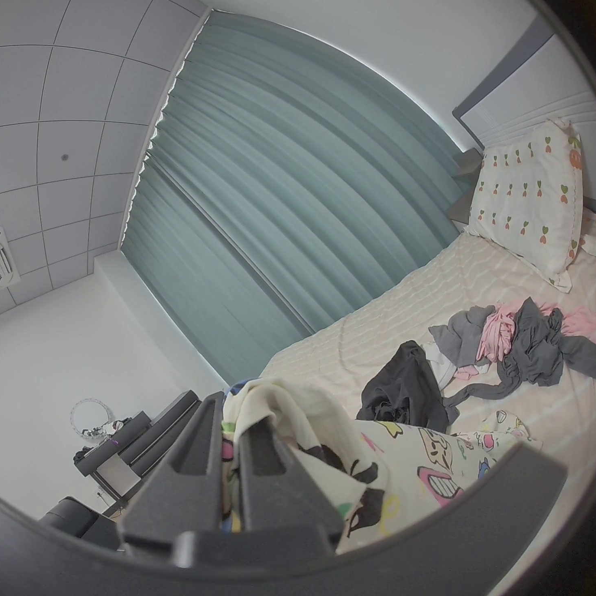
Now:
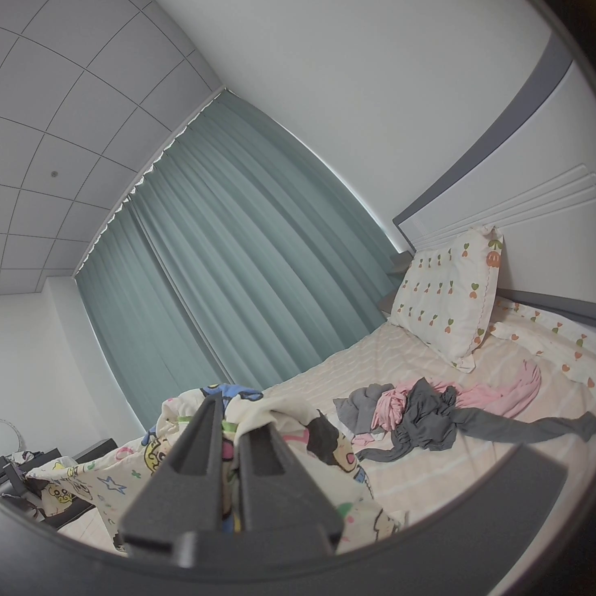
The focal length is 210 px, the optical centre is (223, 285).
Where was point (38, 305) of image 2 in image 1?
[94, 285]
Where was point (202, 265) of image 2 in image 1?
[245, 200]
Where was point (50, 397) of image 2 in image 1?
[127, 365]
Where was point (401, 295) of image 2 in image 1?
[479, 200]
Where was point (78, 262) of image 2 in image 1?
[119, 234]
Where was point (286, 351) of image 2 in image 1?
[353, 276]
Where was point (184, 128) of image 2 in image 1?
[182, 64]
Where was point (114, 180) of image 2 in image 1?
[128, 141]
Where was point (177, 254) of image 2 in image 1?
[215, 196]
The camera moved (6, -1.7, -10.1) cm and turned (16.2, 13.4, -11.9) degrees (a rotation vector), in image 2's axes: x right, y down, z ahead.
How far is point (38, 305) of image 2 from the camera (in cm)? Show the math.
Match in image 1: (94, 285)
Lens distortion: too large to triangulate
Estimated depth ≈ 256.9 cm
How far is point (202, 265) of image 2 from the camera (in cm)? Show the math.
Match in image 1: (245, 200)
Lens distortion: small
Corrected for the turn = (245, 200) rotated by (-16.2, -13.4, 11.9) degrees = (206, 264)
Parallax in x = 206 - 202 = 4 px, too small to triangulate
Estimated depth ≈ 188.6 cm
